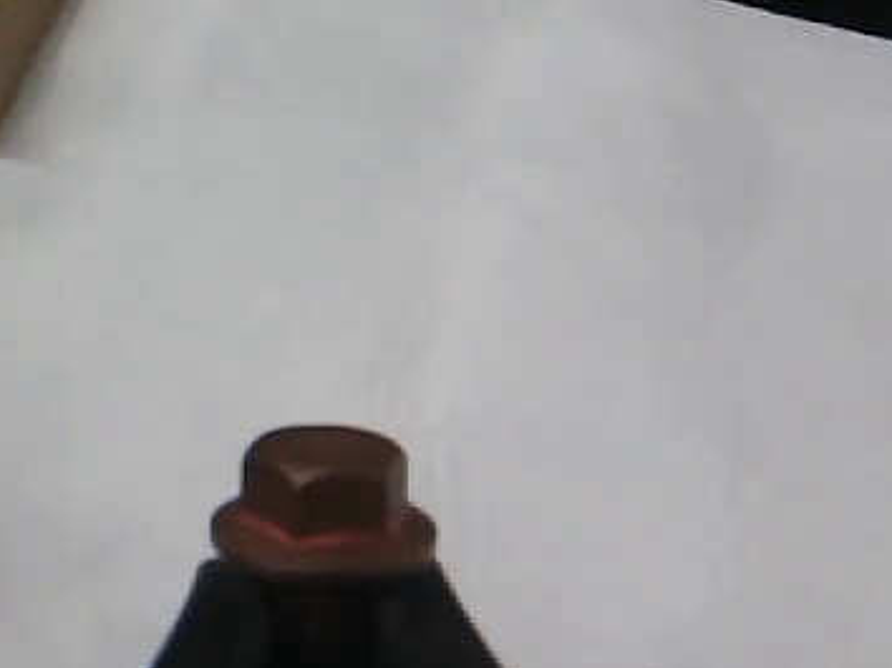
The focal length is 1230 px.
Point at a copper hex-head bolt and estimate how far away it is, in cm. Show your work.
Pixel: (326, 510)
Edges: (230, 502), (409, 502)
Apparent size = 409 - 230 = 179 px
True size ≈ 1.6 cm
Depth = focal length * true size / apparent size = 1230 * 1.6 / 179 = 11.0 cm
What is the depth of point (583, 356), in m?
0.490
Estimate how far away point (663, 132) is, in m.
0.571
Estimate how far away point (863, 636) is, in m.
0.426
